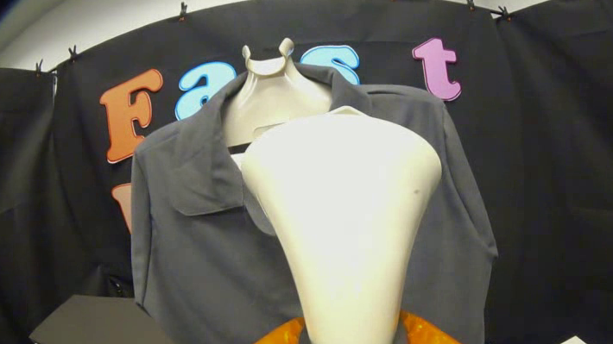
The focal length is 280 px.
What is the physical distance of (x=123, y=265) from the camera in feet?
2.93

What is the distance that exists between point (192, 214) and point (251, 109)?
13.5cm

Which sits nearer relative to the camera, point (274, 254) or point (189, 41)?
point (274, 254)

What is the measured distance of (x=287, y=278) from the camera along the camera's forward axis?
9.78 inches

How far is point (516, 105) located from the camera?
2.938 feet

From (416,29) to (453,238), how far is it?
3.184 feet

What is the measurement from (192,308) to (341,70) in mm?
852

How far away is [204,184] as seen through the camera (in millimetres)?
258

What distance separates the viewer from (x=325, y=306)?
0.10m

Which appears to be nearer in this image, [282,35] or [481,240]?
[481,240]

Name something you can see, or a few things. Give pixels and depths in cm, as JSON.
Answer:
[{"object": "cream-white garment steamer", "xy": [344, 238], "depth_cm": 10.3}, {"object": "dark grey collared shirt", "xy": [198, 255], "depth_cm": 26.2}, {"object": "pale mannequin torso", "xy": [271, 96], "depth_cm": 28.2}]

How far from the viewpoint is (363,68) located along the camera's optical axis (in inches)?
34.00

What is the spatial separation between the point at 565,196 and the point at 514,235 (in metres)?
0.31

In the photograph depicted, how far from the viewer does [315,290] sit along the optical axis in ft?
0.35

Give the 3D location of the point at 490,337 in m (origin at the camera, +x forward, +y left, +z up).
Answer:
(0.812, -0.791, -0.852)

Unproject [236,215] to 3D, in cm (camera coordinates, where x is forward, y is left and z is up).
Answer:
(26.4, 6.9, -4.8)

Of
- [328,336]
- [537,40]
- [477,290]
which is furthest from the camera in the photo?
[537,40]

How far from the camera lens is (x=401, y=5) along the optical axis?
2.813 ft
